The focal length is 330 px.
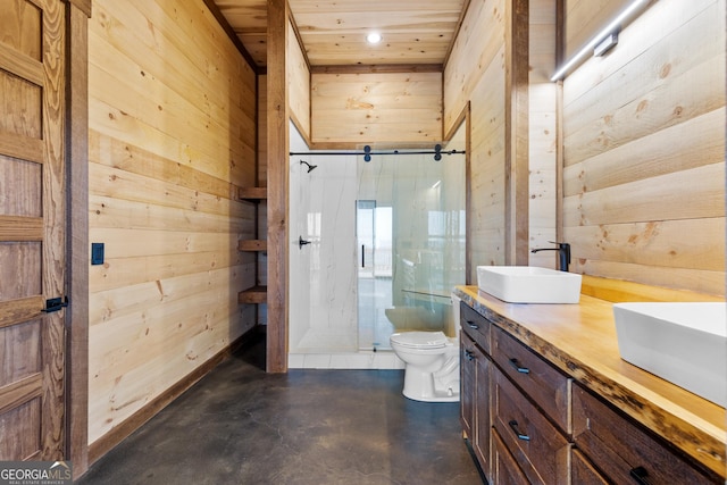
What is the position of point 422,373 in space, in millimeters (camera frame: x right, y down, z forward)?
(415, 926, 2316)

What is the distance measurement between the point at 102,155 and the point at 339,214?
7.14 ft

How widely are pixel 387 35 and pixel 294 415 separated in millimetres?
3498

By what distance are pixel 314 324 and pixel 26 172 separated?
2.53 m

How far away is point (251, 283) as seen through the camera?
12.1 ft

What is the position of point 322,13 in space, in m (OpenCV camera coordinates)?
(-0.38, -2.08, 2.96)

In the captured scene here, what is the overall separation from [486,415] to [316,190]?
281 centimetres

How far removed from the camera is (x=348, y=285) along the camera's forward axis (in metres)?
3.48

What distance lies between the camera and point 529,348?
0.98 metres

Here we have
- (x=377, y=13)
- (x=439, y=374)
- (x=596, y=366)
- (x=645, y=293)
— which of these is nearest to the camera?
(x=596, y=366)

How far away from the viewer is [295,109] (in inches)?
125

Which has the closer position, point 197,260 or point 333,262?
point 197,260

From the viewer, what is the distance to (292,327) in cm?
295

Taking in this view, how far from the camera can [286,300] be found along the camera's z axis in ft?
9.07

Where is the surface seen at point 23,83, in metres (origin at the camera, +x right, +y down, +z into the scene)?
(-1.37, -0.64, 1.32)

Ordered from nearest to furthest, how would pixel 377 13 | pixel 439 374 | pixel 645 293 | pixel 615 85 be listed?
pixel 645 293
pixel 615 85
pixel 439 374
pixel 377 13

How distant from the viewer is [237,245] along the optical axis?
11.0ft

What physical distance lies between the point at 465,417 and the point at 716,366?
1.36 m

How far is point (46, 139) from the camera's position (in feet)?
4.57

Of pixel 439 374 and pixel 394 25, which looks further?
pixel 394 25

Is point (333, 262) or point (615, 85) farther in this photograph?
point (333, 262)

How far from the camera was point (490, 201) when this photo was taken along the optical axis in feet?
7.45

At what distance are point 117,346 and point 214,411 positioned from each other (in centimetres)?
74
